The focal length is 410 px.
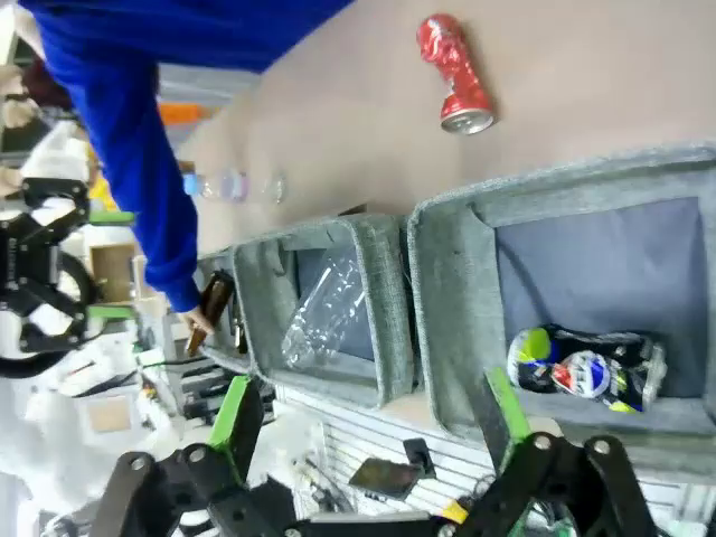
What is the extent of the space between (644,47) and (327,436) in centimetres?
90.0

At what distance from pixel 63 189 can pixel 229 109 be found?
2.115ft

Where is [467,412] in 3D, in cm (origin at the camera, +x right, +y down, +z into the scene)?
(10.5, 13.2, 37.0)

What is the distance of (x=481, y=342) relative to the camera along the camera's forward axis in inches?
15.49

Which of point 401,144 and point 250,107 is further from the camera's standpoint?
point 250,107

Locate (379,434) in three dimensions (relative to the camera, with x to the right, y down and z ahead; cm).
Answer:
(4.0, 30.3, 73.8)

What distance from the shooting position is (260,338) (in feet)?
2.062

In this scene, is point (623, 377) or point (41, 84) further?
point (41, 84)

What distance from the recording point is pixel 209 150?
929 mm

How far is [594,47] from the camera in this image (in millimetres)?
275

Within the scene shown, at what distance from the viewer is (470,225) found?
38.4 centimetres

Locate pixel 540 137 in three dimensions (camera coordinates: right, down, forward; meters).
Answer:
(0.167, -0.128, 0.332)

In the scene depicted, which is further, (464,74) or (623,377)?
(464,74)

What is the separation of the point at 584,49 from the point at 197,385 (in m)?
2.458

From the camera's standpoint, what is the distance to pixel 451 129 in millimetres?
379

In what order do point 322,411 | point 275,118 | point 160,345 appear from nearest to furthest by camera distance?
point 275,118, point 322,411, point 160,345

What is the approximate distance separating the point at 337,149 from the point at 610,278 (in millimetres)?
398

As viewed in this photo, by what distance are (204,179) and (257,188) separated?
0.158 m

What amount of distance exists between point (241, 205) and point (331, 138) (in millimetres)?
322

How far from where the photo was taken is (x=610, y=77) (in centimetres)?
27.1

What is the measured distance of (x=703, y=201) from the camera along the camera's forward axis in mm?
222

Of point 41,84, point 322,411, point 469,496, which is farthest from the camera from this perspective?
point 41,84

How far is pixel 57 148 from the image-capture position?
1751mm
